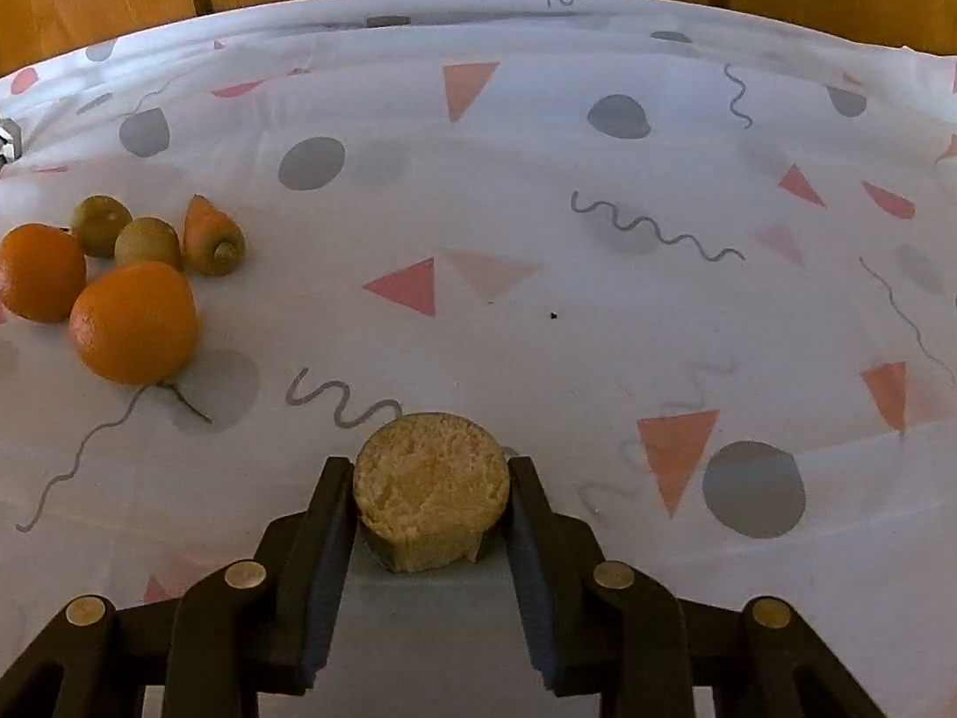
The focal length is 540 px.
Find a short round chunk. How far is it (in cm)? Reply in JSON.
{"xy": [433, 493], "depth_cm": 10.3}
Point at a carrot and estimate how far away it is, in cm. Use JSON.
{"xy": [212, 240], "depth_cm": 17.3}
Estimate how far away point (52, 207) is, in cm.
21.7
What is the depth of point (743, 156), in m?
0.206
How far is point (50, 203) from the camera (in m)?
0.219
